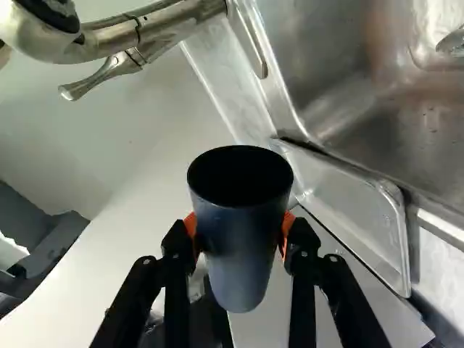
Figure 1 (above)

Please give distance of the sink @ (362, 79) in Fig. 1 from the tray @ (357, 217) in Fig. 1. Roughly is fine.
229 millimeters
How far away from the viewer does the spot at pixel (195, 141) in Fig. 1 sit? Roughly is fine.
430 millimeters
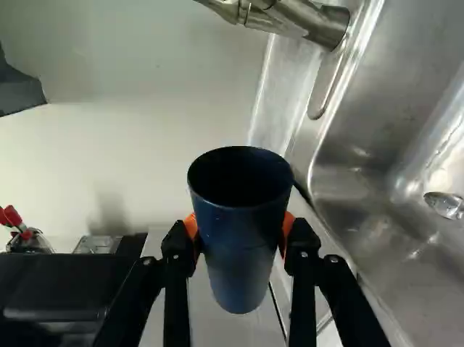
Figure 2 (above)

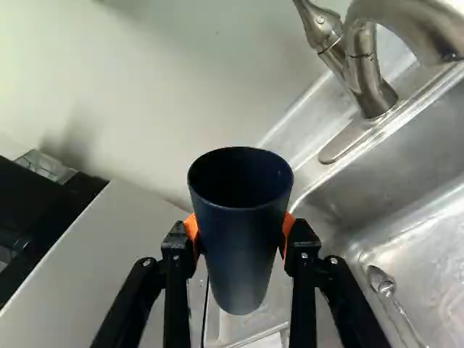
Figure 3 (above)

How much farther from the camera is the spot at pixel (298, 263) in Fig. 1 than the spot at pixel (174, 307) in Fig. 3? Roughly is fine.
26 millimeters
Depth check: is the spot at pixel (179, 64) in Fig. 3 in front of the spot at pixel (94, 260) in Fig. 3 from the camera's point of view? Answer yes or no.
no
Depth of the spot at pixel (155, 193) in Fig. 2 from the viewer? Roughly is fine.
502 millimeters
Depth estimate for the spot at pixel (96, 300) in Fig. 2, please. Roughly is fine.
327 millimeters
